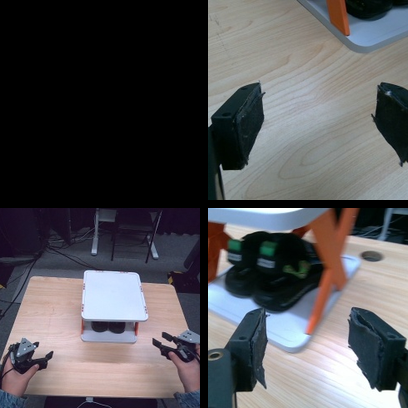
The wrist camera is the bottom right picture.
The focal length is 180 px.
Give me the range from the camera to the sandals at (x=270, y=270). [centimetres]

27.4cm

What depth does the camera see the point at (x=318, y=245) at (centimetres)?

19.4cm

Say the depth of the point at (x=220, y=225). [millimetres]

317mm

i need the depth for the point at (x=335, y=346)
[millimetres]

250mm

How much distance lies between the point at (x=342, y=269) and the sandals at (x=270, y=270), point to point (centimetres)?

10.8cm

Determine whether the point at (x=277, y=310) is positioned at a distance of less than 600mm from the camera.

Yep

